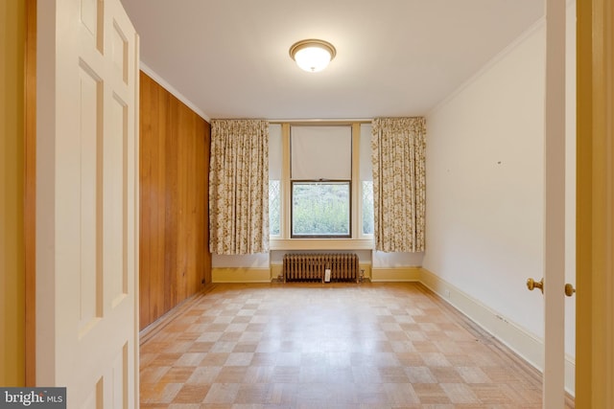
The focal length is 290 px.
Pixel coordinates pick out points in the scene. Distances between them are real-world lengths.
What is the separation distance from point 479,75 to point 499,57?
366 mm

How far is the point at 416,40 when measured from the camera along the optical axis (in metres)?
2.59

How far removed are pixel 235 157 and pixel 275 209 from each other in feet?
3.72

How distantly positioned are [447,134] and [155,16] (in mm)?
3661

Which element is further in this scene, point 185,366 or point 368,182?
point 368,182

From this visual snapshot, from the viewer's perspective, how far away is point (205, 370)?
238 cm

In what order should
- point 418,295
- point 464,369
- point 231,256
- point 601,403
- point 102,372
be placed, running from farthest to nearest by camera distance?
point 231,256, point 418,295, point 464,369, point 102,372, point 601,403

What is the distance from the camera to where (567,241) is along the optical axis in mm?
1992

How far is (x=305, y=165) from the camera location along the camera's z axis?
17.1ft

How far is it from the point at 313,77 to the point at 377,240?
2858mm

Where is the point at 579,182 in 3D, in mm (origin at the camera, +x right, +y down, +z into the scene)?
(752, -61, 809)

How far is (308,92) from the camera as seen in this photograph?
380 centimetres

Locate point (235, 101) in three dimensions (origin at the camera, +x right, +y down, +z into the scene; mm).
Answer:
(-1010, -1464, 4145)

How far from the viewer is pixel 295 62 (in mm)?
2988

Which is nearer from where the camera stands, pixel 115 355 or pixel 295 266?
pixel 115 355

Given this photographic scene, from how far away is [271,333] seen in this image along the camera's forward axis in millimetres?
3049

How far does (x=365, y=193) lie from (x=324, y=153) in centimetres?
101

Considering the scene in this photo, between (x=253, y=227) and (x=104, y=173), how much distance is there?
4.06m

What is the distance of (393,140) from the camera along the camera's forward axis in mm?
4938

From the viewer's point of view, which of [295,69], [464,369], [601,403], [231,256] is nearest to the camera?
[601,403]

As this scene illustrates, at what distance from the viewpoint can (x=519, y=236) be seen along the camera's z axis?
2604mm

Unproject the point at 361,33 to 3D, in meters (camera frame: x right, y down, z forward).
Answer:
(0.46, -1.45, 2.47)

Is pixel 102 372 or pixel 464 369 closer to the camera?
pixel 102 372
